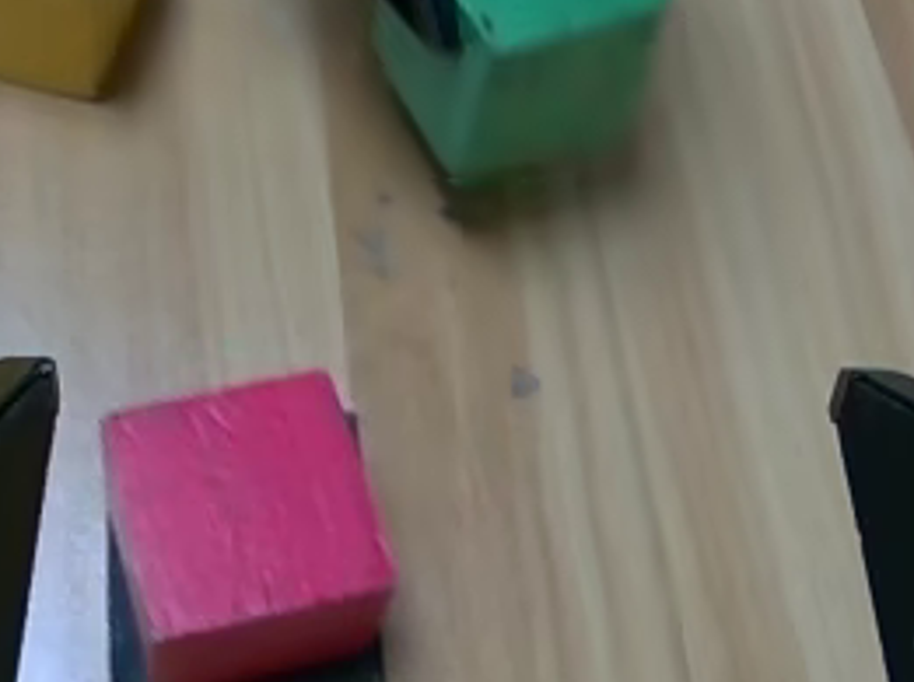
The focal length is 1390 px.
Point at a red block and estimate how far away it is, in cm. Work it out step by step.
Location: (243, 526)
Opposite edges: (215, 392), (284, 674)
Size in pixels = sqrt((284 - 215)^2 + (674 - 392)^2) = 290 px
Physical size ≈ 5.1 cm
Distance from the camera = focal length * physical size / size in pixels = 1390 * 5.1 / 290 = 24.4 cm
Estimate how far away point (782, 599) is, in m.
0.262
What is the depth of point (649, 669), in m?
0.254
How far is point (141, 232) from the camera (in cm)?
29.2
